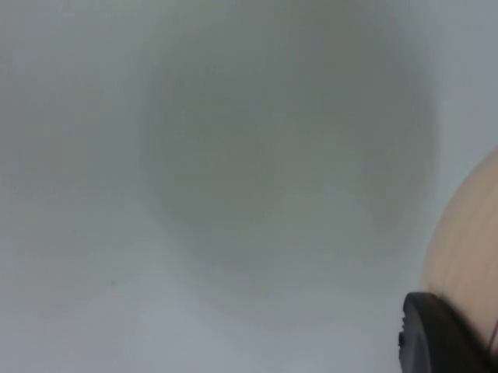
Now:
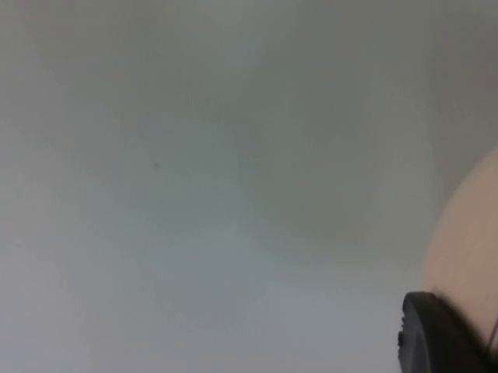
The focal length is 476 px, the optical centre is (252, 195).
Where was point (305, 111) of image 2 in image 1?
[276, 210]
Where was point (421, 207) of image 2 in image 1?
[379, 290]
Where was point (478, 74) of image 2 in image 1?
[416, 165]
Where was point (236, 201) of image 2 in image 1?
[208, 310]
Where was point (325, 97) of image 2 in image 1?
[294, 195]
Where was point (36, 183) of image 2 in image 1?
out of view
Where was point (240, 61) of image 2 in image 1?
[208, 163]
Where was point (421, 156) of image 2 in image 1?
[378, 243]
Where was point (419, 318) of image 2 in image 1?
on the gripper
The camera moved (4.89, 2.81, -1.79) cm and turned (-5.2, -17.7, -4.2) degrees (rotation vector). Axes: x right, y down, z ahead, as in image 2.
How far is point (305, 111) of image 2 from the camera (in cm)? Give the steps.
Same point in image 1: (276, 210)
Lens distortion: small
Without the rotation = (276, 210) rotated by (5.2, 17.7, 4.2) degrees = (431, 174)
Disparity in x = 431 − 305 = 126 px
Pixels from centre = 431 − 252 = 179 px
Depth = (focal length × move right − pixels from centre × move ahead) / disparity = (476 × 4.89 − 179 × (-1.79)) / 126 = (2327.64 − (-320.41)) / 126 = 2648.05 / 126 = 21.0 cm
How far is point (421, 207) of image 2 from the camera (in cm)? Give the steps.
Same point in image 1: (379, 290)
Lens distortion: small
Without the rotation = (379, 290) rotated by (5.2, 17.7, 4.2) degrees = (546, 272)
Disparity in x = 546 − 421 = 125 px
Pixels from centre = 546 − 252 = 294 px
Depth = (focal length × move right − pixels from centre × move ahead) / disparity = (476 × 4.89 − 294 × (-1.79)) / 125 = (2327.64 − (-526.26)) / 125 = 2853.9 / 125 = 22.8 cm
